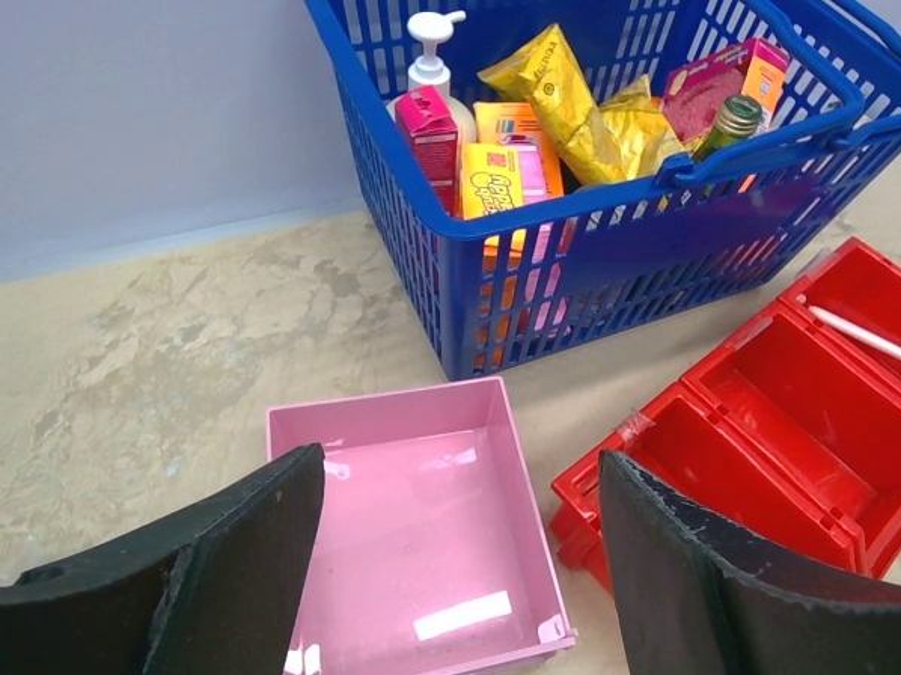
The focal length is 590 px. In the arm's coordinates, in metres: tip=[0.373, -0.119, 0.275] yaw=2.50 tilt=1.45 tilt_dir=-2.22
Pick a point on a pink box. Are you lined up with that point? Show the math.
Pink box: pixel (433, 588)
Where the gripper would land if lowered vertically: (444, 647)
Error right in the picture: about -0.009 m
Error up in the picture: about 0.035 m
Picture right, in the arm's axes = (cos(yaw), sin(yaw)) = (cos(2.50), sin(2.50)) = (-0.801, 0.598)
Picture up, in the arm's axes = (-sin(yaw), cos(yaw)) = (-0.598, -0.801)
Move = error right * picture right + error up * picture up = -0.009 * (-0.801, 0.598) + 0.035 * (-0.598, -0.801) = (-0.014, -0.033) m
Target = tip + move = (0.373, -0.119) + (-0.014, -0.033) = (0.359, -0.152) m
Length of the move = sqrt((-0.014)^2 + (-0.033)^2) = 0.036 m
Lined up (within 0.02 m)? 0.036 >= 0.02, so no
